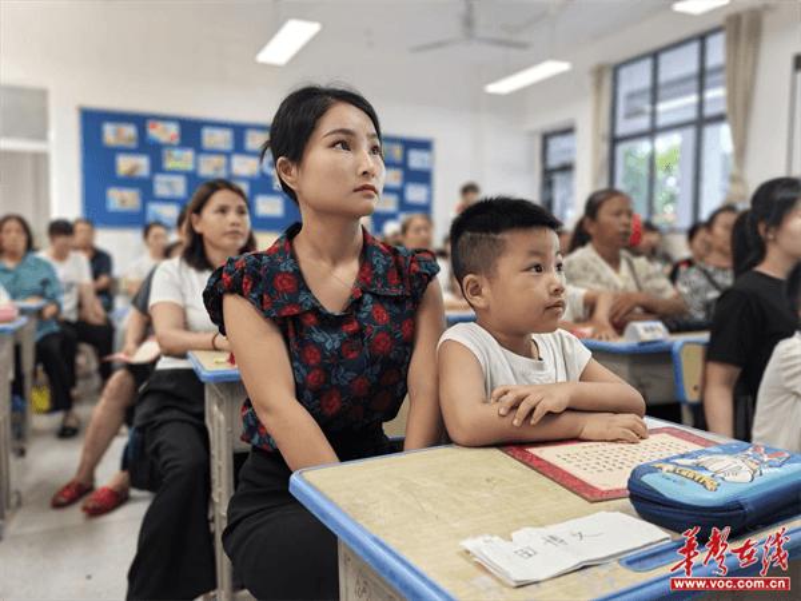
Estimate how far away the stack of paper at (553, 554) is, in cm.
61.5
